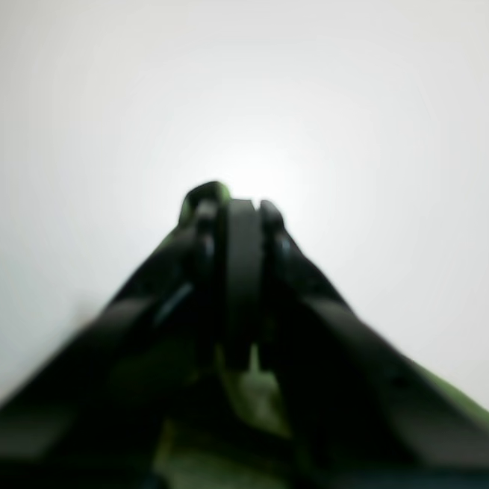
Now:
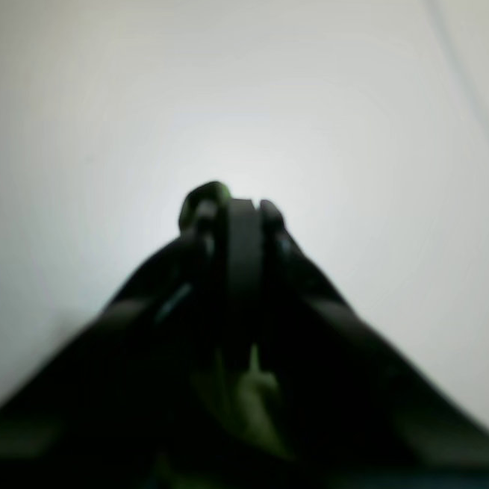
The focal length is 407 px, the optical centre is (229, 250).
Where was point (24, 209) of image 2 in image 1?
[42, 194]
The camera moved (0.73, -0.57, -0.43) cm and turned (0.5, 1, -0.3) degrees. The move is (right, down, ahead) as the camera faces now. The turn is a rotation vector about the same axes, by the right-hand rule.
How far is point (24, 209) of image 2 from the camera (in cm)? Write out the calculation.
Match in image 1: (42, 194)
Lens distortion: small
Without the rotation = (42, 194) rotated by (-0.5, -1, 0.3) degrees = (34, 196)
Disparity in y = 196 - 209 = -13 px
Pixels from centre = 196 - 250 = -54 px
Depth = (focal length * move down - pixels from centre * move ahead) / disparity = (407 * (-0.57) - (-54) * (-0.43)) / (-13) = (-231.99 - 23.22) / (-13) = -255.21 / (-13) = 19.6 cm
